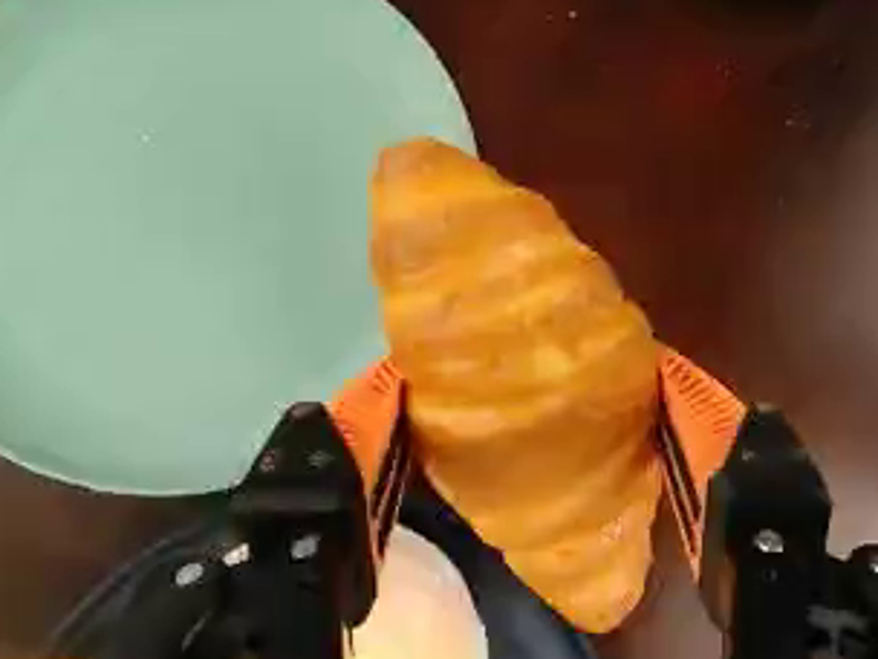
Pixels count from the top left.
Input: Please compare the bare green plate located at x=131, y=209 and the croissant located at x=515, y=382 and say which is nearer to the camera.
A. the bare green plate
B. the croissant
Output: B
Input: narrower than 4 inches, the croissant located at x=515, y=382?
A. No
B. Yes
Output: B
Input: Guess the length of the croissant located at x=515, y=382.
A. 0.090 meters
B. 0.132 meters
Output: B
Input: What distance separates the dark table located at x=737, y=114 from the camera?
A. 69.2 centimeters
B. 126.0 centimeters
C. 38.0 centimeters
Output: C
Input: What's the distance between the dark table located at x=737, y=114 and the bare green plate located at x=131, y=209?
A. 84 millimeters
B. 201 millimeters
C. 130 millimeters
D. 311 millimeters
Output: D
